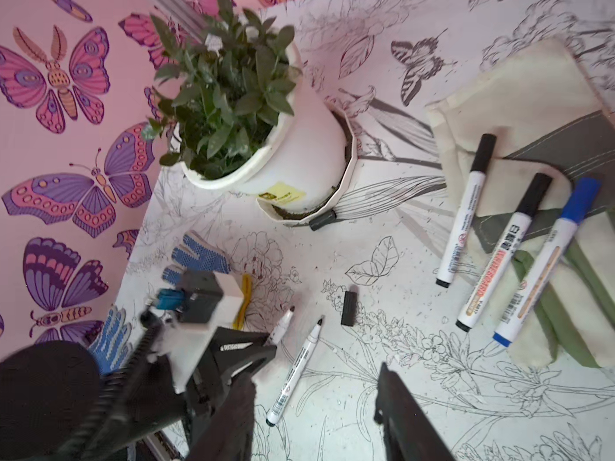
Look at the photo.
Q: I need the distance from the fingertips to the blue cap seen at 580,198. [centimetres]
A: ~25.2 centimeters
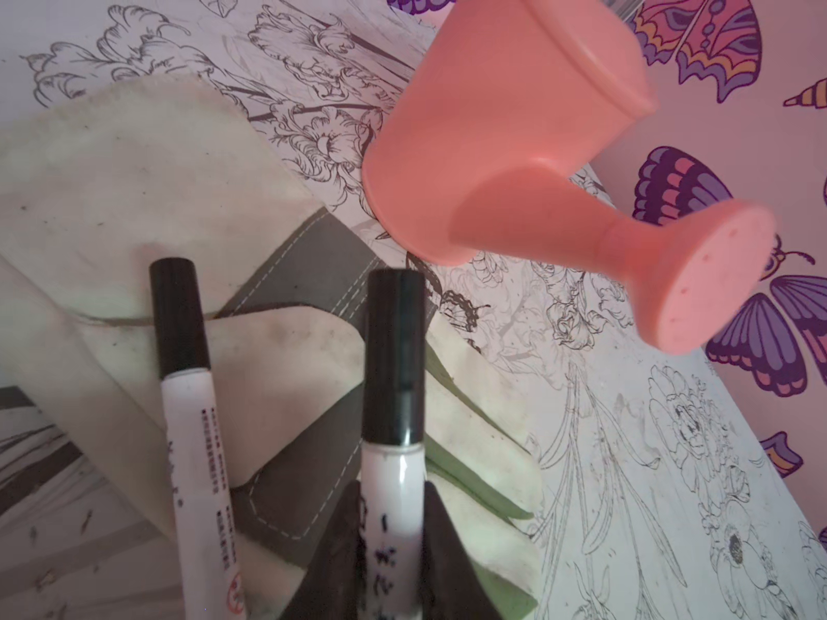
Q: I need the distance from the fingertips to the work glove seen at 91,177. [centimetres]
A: ~14.7 centimeters
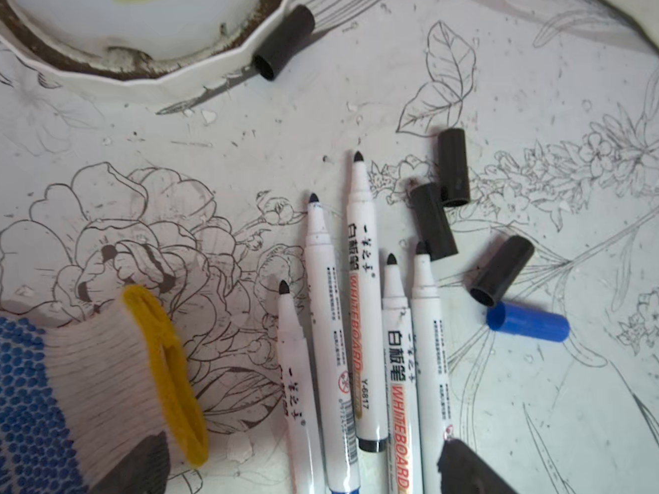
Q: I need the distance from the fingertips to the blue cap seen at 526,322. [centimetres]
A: ~12.6 centimeters
